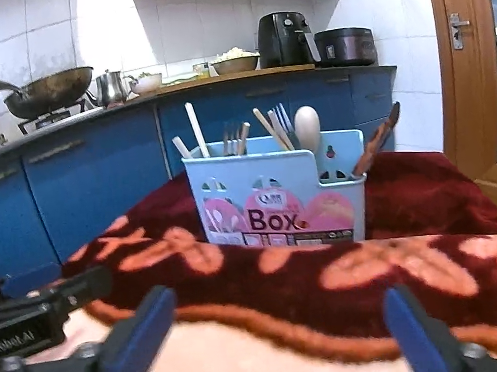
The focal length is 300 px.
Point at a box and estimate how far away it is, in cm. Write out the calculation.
Location: (271, 195)
Endpoints: (194, 198), (364, 184)
Span in pixels = sqrt((364 - 194)**2 + (198 - 184)**2) = 171 px
Actual span ~ 18.5 cm
Depth = focal length * actual span / span in pixels = 300 * 18.5 / 171 = 32.5 cm
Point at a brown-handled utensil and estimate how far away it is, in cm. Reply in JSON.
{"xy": [364, 164], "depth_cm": 26.8}
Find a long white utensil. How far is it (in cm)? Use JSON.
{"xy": [189, 106], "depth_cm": 36.8}
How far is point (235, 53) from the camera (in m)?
1.06
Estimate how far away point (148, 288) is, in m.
0.28
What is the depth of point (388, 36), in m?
1.33
